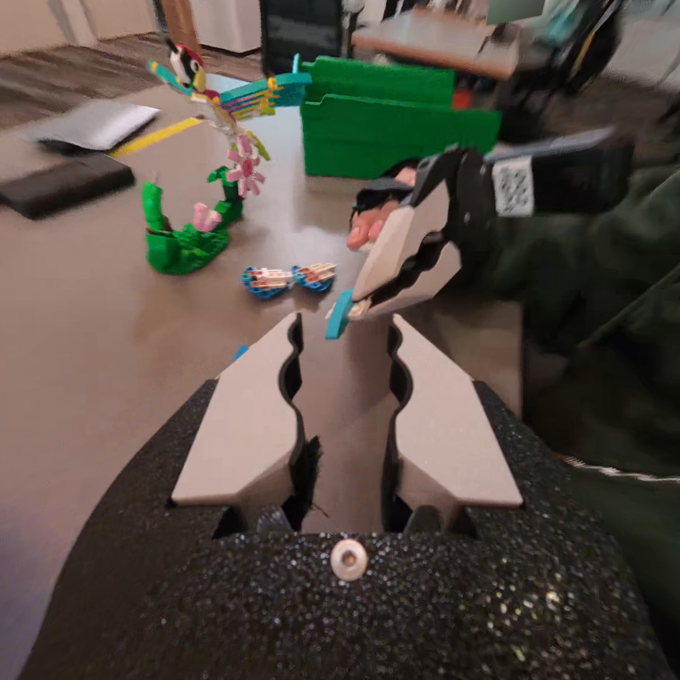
### Now find how far the green bin at (395, 132) is from the spot at pixel (676, 552).
[A] 503 millimeters
[B] 237 millimeters
[A] 503 millimeters

### distance camera the grey table at (79, 357)
[A] 132 millimeters
[B] 244 millimeters
[B] 244 millimeters

### How far from the camera would you say the green bin at (395, 132) is?
[A] 208 millimeters
[B] 434 millimeters
[B] 434 millimeters

### How far back from the lens is the spot at pixel (233, 454)?
[A] 131 millimeters
[B] 71 millimeters
[C] 38 millimeters
[D] 242 millimeters
[B] 71 millimeters

### The spot at pixel (676, 552) closer than the spot at pixel (670, 676)?
[A] No
[B] Yes
[A] No

### Is the gap between the camera and the spot at pixel (539, 663) smaller than 90 millimeters?
[A] No
[B] Yes
[B] Yes

### Range to the spot at pixel (293, 469)?
[A] 69 millimeters
[B] 128 millimeters
[C] 20 millimeters
[D] 37 millimeters
[A] 69 millimeters

